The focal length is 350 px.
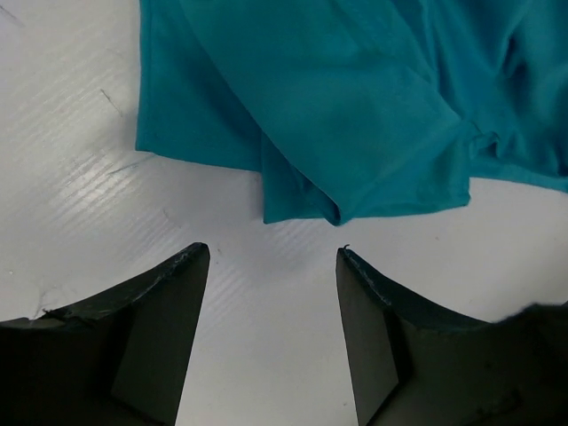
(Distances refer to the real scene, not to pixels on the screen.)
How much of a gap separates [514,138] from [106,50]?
25.5cm

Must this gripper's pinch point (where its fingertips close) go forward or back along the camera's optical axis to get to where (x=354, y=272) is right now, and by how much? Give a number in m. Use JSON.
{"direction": "back", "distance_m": 0.040}

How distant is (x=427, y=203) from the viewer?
0.793 feet

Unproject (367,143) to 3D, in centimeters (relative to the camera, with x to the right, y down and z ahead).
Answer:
(4.1, -3.6, 17.2)

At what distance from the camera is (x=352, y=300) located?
109mm

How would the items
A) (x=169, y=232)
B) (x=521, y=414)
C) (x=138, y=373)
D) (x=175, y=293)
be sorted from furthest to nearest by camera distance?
(x=169, y=232) → (x=175, y=293) → (x=138, y=373) → (x=521, y=414)

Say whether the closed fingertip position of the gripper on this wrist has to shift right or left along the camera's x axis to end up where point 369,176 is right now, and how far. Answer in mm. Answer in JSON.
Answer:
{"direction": "right", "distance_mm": 50}

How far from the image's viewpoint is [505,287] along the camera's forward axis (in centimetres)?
30.1

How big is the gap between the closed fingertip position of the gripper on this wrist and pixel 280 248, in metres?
0.08

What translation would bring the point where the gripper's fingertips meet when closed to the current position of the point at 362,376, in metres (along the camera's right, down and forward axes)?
(0.028, 0.028, -0.053)

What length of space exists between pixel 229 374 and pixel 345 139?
7.36 inches

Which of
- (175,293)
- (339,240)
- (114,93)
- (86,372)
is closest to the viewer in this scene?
(86,372)

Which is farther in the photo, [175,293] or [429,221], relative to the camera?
[429,221]

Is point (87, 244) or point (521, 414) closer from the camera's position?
point (521, 414)

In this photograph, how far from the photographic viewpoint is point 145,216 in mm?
202

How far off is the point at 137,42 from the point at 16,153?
84 mm

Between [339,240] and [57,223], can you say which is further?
[339,240]

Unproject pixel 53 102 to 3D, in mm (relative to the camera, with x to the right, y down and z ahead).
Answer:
(-116, -57, 173)

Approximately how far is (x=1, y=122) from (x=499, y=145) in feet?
0.96

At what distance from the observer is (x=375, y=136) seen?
169 mm

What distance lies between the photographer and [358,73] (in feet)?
0.53

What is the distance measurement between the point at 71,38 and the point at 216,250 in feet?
0.44

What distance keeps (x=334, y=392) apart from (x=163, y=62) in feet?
0.89

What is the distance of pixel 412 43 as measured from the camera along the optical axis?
16.3 cm

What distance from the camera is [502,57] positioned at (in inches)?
7.80

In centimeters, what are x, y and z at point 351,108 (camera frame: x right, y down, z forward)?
(3.2, -5.2, 16.7)

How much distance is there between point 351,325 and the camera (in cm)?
11.1
